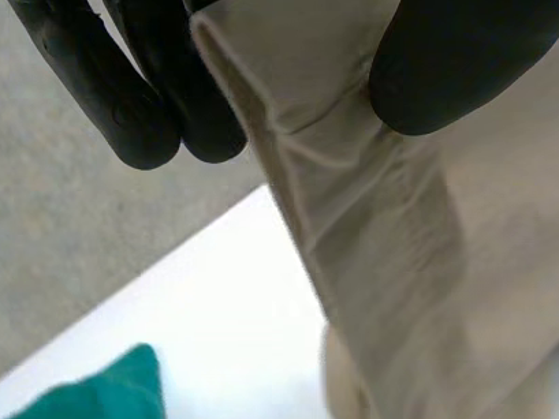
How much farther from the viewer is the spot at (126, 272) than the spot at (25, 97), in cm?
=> About 12.2 cm.
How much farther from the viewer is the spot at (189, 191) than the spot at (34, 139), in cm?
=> About 11.2 cm.
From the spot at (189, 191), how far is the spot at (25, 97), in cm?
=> About 24.0 cm.
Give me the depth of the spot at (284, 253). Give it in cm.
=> About 60.0 cm.
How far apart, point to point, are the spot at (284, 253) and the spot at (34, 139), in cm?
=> About 32.6 cm.
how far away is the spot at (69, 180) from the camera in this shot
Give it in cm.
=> About 66.3 cm.
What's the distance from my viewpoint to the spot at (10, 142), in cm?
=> About 61.9 cm.
